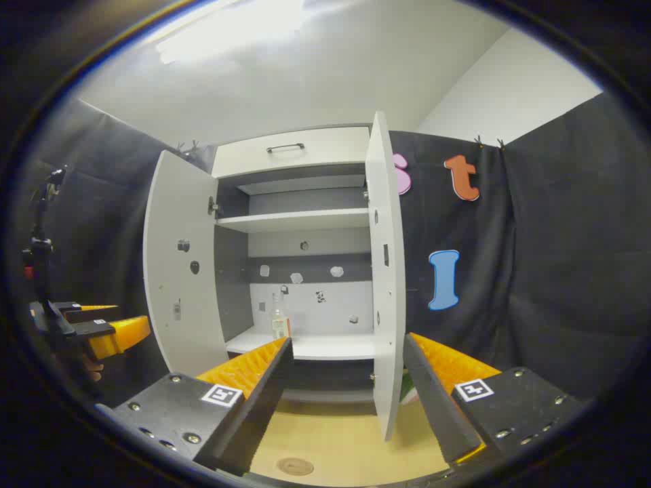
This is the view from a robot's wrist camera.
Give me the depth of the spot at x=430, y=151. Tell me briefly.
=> The distance from the camera to the spot at x=430, y=151 is 959 mm.
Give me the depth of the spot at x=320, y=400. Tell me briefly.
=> The distance from the camera to the spot at x=320, y=400 is 689 mm.
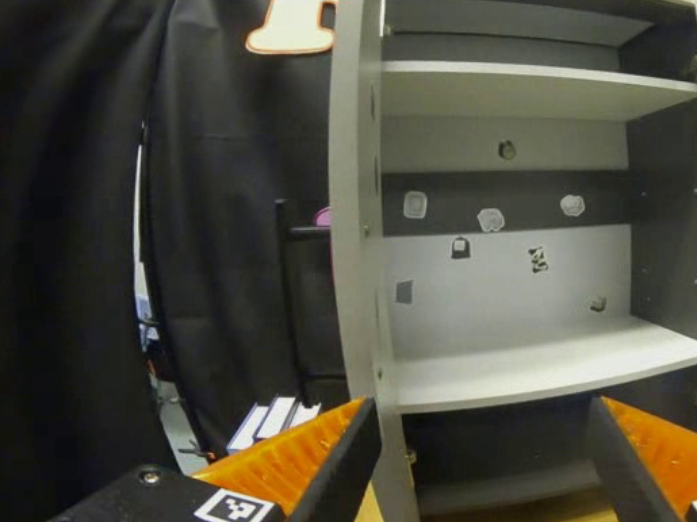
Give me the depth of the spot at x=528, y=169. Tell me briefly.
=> The distance from the camera to the spot at x=528, y=169 is 704 mm.
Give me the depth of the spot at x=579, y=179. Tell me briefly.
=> The distance from the camera to the spot at x=579, y=179 is 695 mm.
